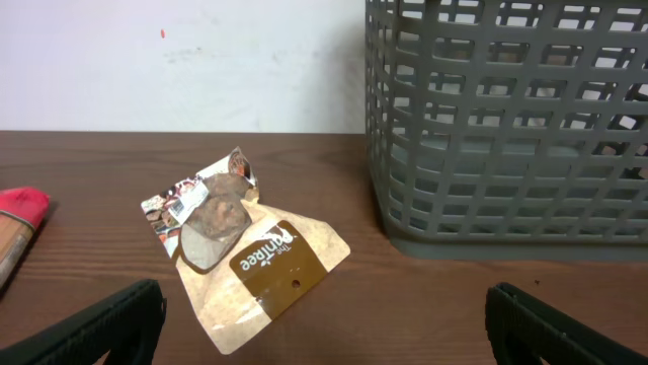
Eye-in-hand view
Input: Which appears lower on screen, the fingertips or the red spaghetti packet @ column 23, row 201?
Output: the fingertips
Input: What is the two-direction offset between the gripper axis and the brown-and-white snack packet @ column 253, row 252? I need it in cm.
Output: 6.6 centimeters left; 11.6 centimeters down
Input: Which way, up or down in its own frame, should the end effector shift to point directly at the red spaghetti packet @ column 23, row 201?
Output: down
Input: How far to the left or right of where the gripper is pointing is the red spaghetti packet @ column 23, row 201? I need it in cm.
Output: 32.6 centimeters left
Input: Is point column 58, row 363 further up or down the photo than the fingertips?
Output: down
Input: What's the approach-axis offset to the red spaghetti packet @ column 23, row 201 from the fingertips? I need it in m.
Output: ~0.234 meters
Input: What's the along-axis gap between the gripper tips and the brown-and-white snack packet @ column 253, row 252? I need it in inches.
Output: ~6.7 inches
